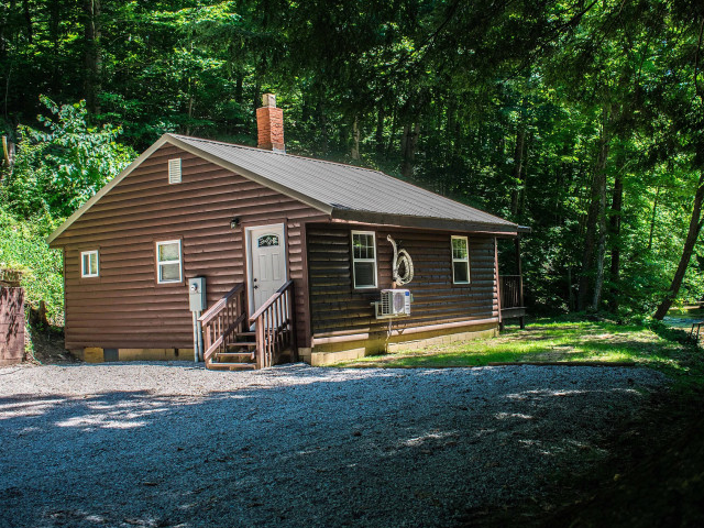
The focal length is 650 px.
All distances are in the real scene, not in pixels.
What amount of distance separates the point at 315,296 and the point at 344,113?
5.43 meters

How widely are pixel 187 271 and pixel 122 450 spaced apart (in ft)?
27.7

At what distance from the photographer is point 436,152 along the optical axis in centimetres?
3157

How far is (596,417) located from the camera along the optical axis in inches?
247

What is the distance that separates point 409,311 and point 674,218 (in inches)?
918

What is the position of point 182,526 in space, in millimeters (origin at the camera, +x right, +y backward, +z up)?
(-1013, -3964, -1566)

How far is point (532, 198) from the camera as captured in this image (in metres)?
30.4

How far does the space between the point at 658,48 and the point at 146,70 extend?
23577 mm

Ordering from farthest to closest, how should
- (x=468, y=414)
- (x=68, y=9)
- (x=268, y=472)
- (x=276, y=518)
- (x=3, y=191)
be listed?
(x=68, y=9) > (x=3, y=191) > (x=468, y=414) > (x=268, y=472) > (x=276, y=518)

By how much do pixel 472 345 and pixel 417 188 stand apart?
6326mm

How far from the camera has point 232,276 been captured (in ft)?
44.1

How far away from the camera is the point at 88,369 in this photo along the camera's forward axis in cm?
1295

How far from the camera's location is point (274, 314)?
11.9 meters

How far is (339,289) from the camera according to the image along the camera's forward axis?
12674 mm

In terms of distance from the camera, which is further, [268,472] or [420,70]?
[420,70]

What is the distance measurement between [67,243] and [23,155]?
7670 mm

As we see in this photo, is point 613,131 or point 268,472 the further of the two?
point 613,131

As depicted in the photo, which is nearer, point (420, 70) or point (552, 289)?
point (420, 70)

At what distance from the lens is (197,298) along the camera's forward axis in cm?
1353

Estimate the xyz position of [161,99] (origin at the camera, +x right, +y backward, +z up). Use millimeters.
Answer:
(-8569, -29645, 7398)

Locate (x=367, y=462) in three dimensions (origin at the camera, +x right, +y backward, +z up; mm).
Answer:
(126, -5131, -1553)

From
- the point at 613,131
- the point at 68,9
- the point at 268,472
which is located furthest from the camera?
the point at 68,9

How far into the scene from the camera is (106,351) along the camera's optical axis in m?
16.1
